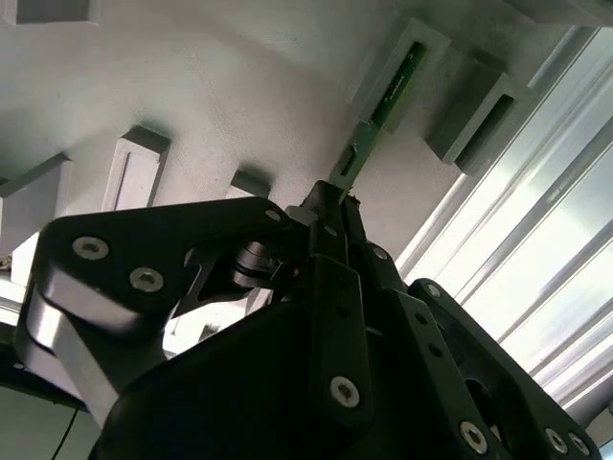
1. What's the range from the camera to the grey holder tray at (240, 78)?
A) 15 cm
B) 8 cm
A) 15 cm
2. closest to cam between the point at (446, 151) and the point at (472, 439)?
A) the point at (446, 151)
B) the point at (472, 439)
B) the point at (472, 439)
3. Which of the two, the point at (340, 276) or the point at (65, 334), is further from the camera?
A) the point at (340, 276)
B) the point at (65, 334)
A) the point at (340, 276)
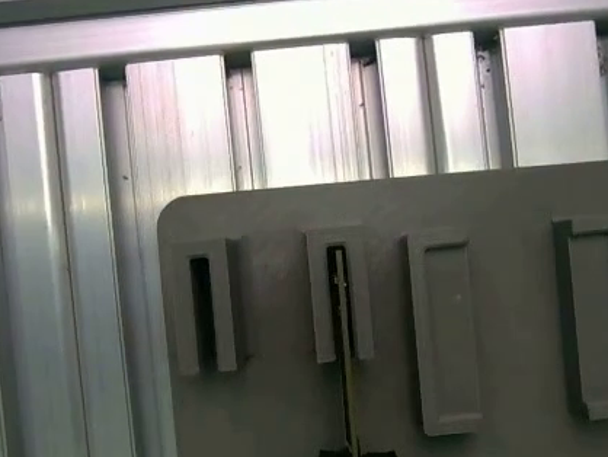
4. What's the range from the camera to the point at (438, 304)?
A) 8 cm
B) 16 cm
B) 16 cm
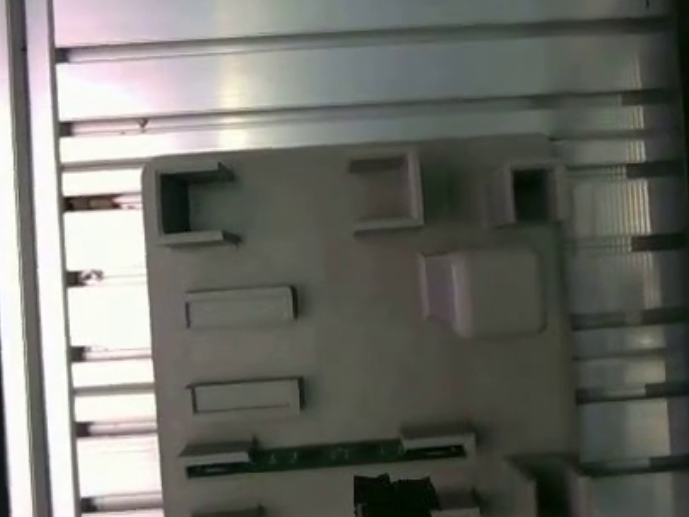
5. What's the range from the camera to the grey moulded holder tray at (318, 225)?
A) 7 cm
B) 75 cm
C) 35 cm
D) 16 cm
C) 35 cm
